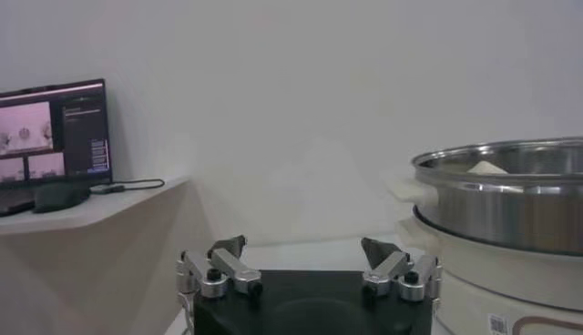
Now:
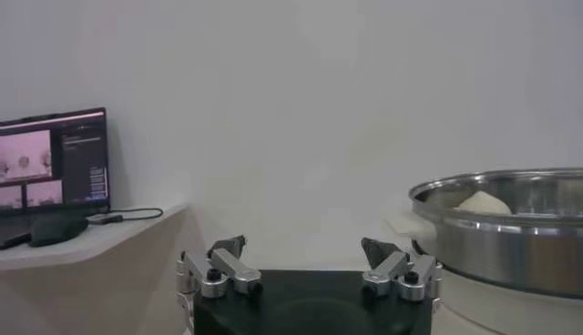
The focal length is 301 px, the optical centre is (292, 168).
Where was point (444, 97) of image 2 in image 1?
[449, 69]
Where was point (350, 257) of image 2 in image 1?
[351, 230]
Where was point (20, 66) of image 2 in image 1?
[16, 36]
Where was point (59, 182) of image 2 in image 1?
[61, 154]
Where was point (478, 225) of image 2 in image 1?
[481, 187]
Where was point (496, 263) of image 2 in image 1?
[496, 224]
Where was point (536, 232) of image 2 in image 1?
[539, 191]
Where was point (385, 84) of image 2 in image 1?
[390, 55]
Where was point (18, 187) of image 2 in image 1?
[20, 159]
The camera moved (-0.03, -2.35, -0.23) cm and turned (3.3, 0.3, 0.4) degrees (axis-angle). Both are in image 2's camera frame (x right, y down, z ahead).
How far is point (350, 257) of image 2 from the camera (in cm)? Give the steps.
Same point in image 1: (351, 230)
Lens distortion: small
With the camera's turn undone = (351, 230) rotated by (-3.3, -0.3, -0.4) degrees = (351, 248)
Shift in y = 248 - 257 = -9 px, too small to triangulate
Estimated depth: about 73.6 cm
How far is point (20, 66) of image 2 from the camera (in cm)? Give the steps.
Same point in image 1: (16, 36)
Lens distortion: small
With the camera's turn undone = (16, 36) rotated by (-3.3, -0.3, -0.4) degrees = (19, 57)
Shift in y = 57 - 66 = -9 px, too small to triangulate
Estimated depth: about 79.5 cm
